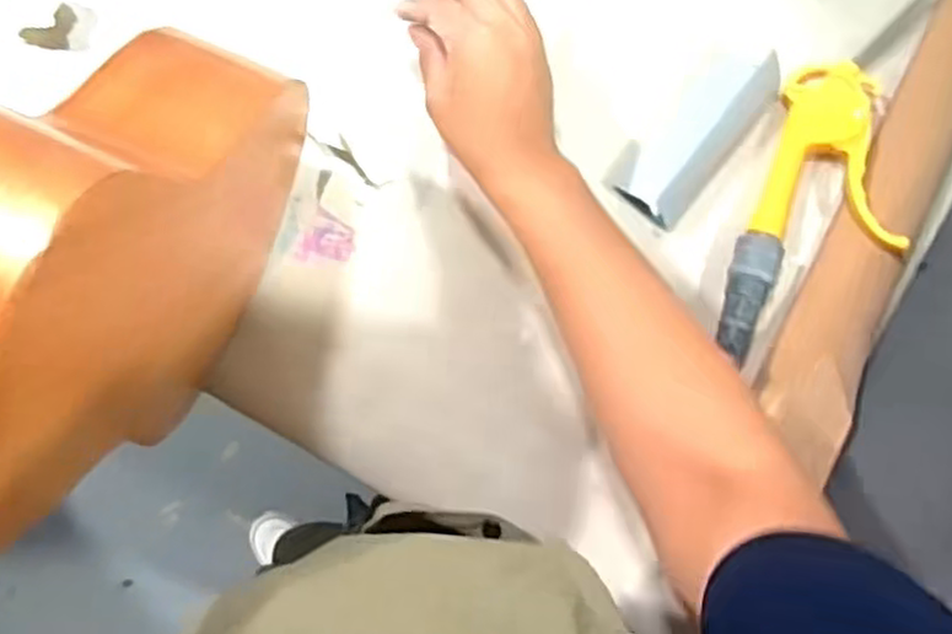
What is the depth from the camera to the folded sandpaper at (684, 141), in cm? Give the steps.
Edge pixels: (774, 52), (643, 214)
Physical span parallel to the image plane ~ 13.0 cm
Apparent span = sqrt((774 - 643)**2 + (214 - 52)**2) = 208 px
Focal length ~ 820 px
Depth = focal length * physical span / apparent span = 820 * 13.0 / 208 = 51.2 cm
